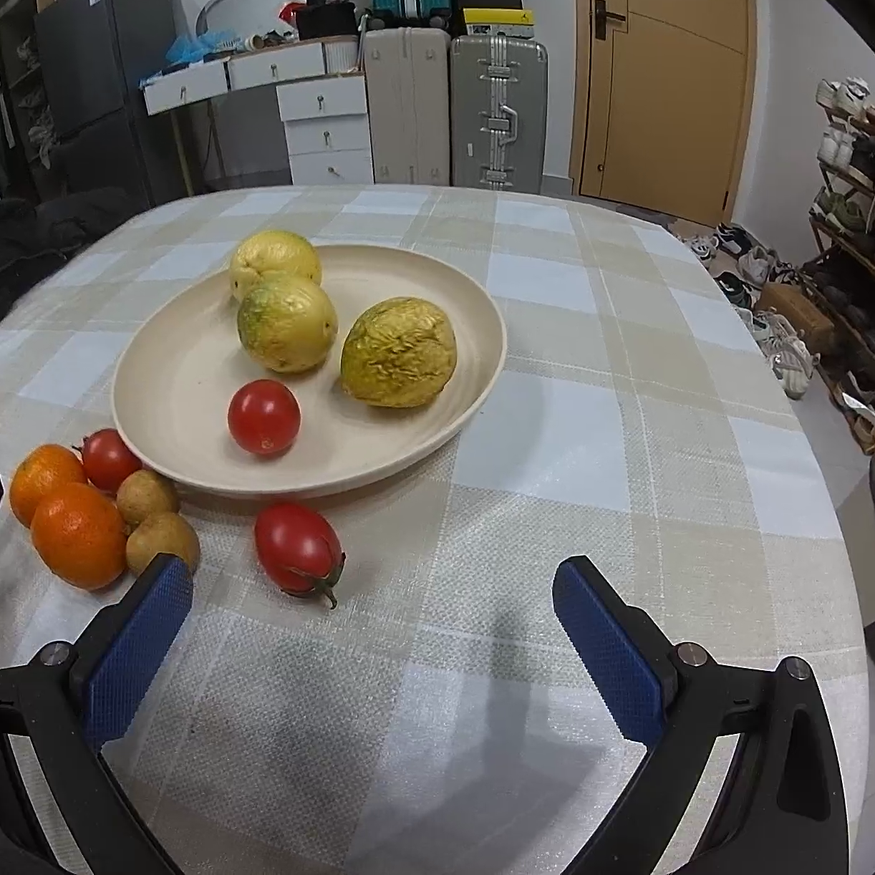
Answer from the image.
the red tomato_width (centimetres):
3.1
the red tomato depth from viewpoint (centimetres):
16.6
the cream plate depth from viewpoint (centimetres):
21.6
